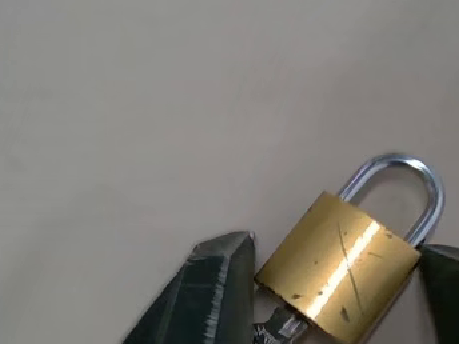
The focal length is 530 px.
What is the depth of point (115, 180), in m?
0.110
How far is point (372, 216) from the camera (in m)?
0.110
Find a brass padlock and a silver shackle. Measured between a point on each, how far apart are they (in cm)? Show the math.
Brass padlock: pixel (340, 268), depth: about 9.9 cm
Silver shackle: pixel (374, 166), depth: about 11.2 cm
Gap across the image: about 2.2 cm
Depth gap = 11.2 - 9.9 = 1.3 cm
Straight-line distance = sqrt(gap across the image^2 + depth gap^2) = sqrt(2.2^2 + 1.3^2) = 2.6 cm
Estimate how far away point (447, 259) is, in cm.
9.6
